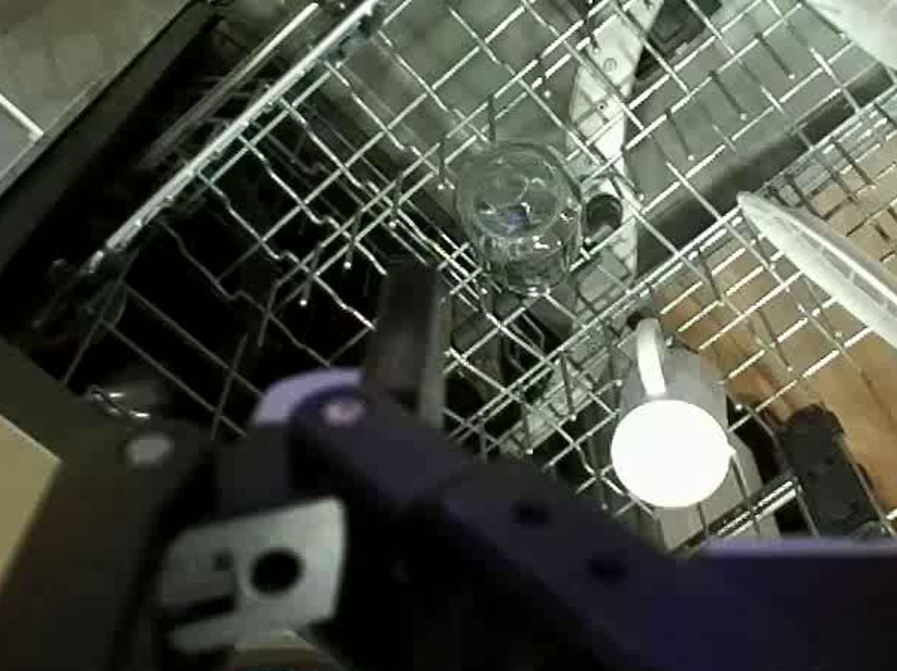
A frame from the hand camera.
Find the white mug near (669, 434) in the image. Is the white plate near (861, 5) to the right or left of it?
right

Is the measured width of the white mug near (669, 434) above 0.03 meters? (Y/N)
Y

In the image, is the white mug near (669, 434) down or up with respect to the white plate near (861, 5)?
down

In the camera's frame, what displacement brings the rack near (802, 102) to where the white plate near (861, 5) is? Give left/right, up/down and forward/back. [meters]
right 0.008 meters / up 0.050 meters / back 0.121 meters

